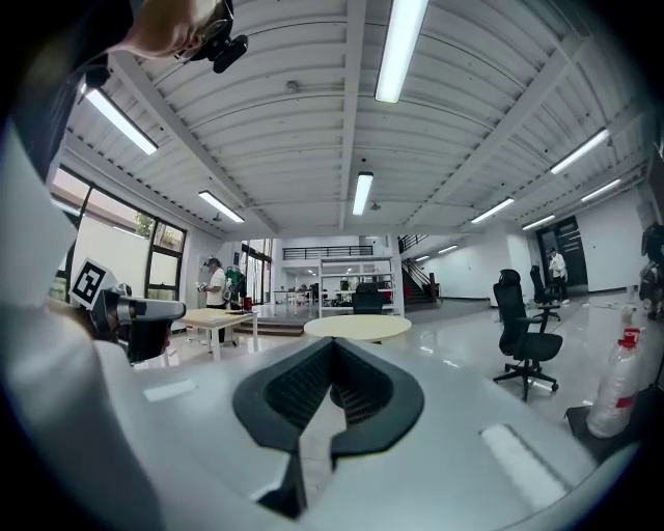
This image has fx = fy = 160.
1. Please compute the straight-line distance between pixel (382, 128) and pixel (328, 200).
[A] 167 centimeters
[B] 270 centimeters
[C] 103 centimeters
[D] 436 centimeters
[A]
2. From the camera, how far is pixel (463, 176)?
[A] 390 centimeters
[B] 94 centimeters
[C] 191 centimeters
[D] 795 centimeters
[C]
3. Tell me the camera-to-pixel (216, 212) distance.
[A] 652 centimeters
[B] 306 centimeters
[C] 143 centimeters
[B]
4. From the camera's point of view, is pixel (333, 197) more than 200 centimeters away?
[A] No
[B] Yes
[B]
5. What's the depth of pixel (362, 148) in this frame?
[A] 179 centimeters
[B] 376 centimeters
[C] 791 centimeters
[A]
